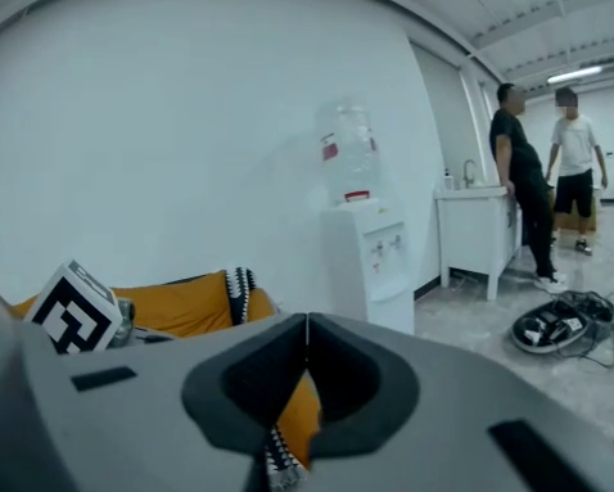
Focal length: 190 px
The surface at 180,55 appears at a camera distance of 0.564 m.
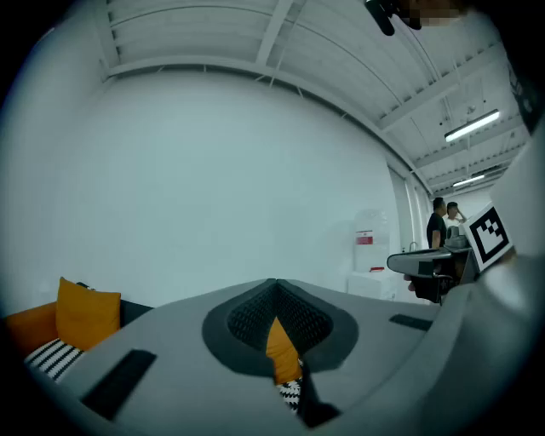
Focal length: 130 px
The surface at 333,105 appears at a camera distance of 1.185 m.
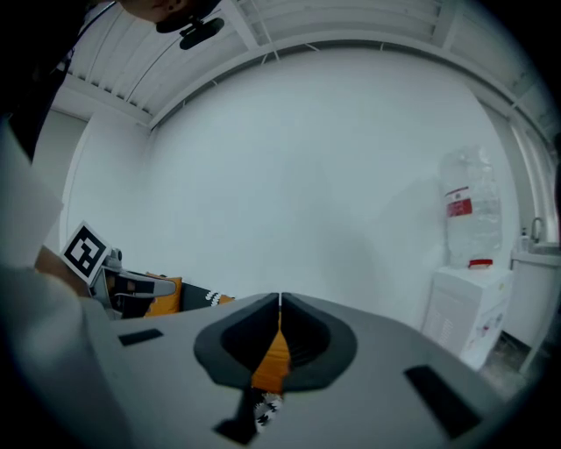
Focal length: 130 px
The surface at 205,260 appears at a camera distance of 0.788 m.
